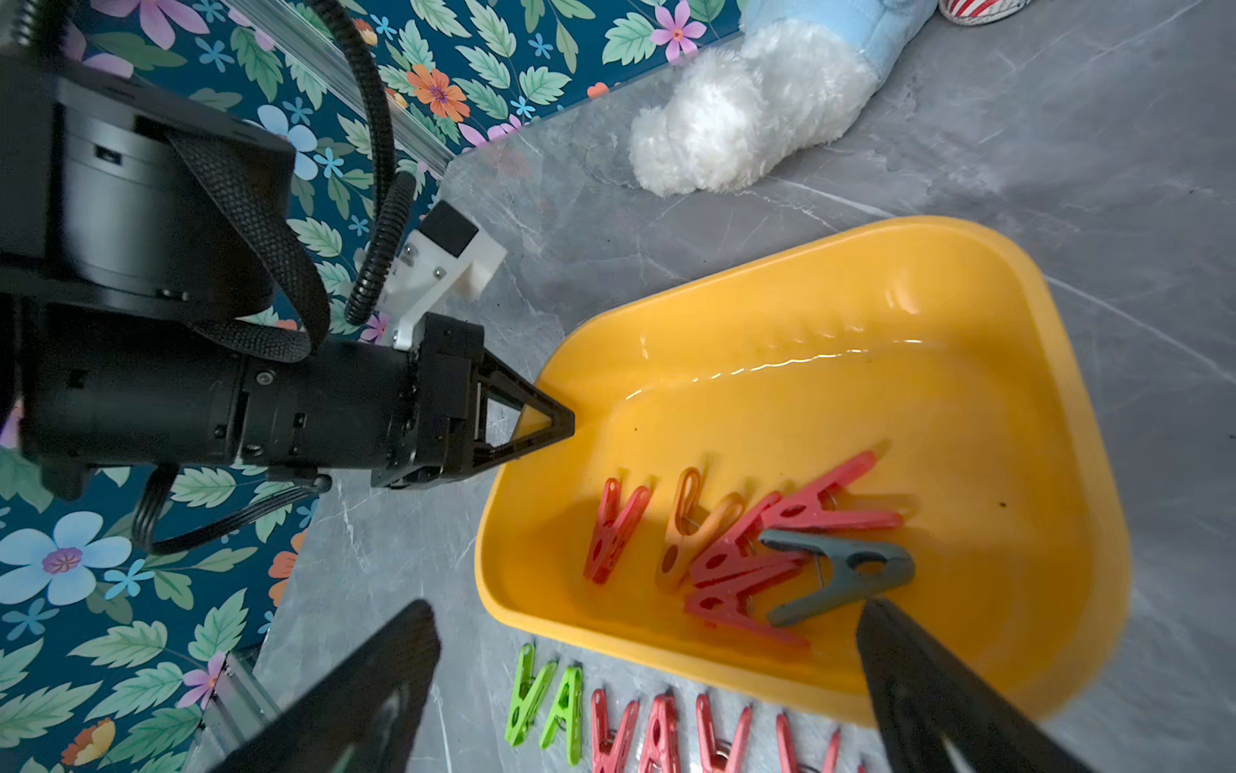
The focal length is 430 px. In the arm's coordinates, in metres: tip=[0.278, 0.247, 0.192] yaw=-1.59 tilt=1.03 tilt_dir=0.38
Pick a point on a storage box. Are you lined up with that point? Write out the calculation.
Storage box: pixel (835, 415)
Going straight down, the gripper lands at: (805, 615)
Gap right in the image ≈ 0.029 m
Gap up in the image ≈ 0.095 m
Image right, in the arm's axes = (cos(yaw), sin(yaw)) = (cos(-1.59), sin(-1.59)) = (-0.019, -1.000)
Image up, in the arm's axes = (-sin(yaw), cos(yaw)) = (1.000, -0.019)
Move = gap right · image right + gap up · image up = 0.029 · (-0.019, -1.000) + 0.095 · (1.000, -0.019) = (0.094, -0.031) m
Target = tip + move = (0.278, 0.247) + (0.094, -0.031) = (0.372, 0.216) m
Distance to move = √(0.094² + (-0.031)²) = 0.099 m
Lined up (within 0.02 m)? 0.099 ≥ 0.02, so no
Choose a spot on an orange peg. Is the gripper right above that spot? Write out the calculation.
Orange peg: pixel (689, 527)
Going straight down, the gripper lands at: (805, 615)
Gap right in the image ≈ -0.064 m
Gap up in the image ≈ 0.044 m
Image right, in the arm's axes = (cos(yaw), sin(yaw)) = (cos(-1.59), sin(-1.59)) = (-0.019, -1.000)
Image up, in the arm's axes = (-sin(yaw), cos(yaw)) = (1.000, -0.019)
Move = gap right · image right + gap up · image up = -0.064 · (-0.019, -1.000) + 0.044 · (1.000, -0.019) = (0.045, 0.063) m
Target = tip + move = (0.278, 0.247) + (0.045, 0.063) = (0.323, 0.310) m
Distance to move = √(0.045² + 0.063²) = 0.077 m
Lined up (within 0.02 m)? 0.077 ≥ 0.02, so no
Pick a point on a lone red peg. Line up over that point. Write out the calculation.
Lone red peg: pixel (612, 535)
Going straight down, the gripper lands at: (805, 615)
Gap right in the image ≈ -0.114 m
Gap up in the image ≈ 0.042 m
Image right, in the arm's axes = (cos(yaw), sin(yaw)) = (cos(-1.59), sin(-1.59)) = (-0.019, -1.000)
Image up, in the arm's axes = (-sin(yaw), cos(yaw)) = (1.000, -0.019)
Move = gap right · image right + gap up · image up = -0.114 · (-0.019, -1.000) + 0.042 · (1.000, -0.019) = (0.044, 0.113) m
Target = tip + move = (0.278, 0.247) + (0.044, 0.113) = (0.322, 0.360) m
Distance to move = √(0.044² + 0.113²) = 0.121 m
Lined up before moving (within 0.02 m)? 0.121 ≥ 0.02, so no
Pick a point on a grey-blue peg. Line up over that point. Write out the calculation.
Grey-blue peg: pixel (842, 569)
Going straight down, the gripper lands at: (805, 615)
Gap right in the image ≈ 0.022 m
Gap up in the image ≈ 0.019 m
Image right, in the arm's axes = (cos(yaw), sin(yaw)) = (cos(-1.59), sin(-1.59)) = (-0.019, -1.000)
Image up, in the arm's axes = (-sin(yaw), cos(yaw)) = (1.000, -0.019)
Move = gap right · image right + gap up · image up = 0.022 · (-0.019, -1.000) + 0.019 · (1.000, -0.019) = (0.019, -0.022) m
Target = tip + move = (0.278, 0.247) + (0.019, -0.022) = (0.297, 0.225) m
Distance to move = √(0.019² + (-0.022)²) = 0.029 m
Lined up before moving (within 0.02 m)? 0.029 ≥ 0.02, so no
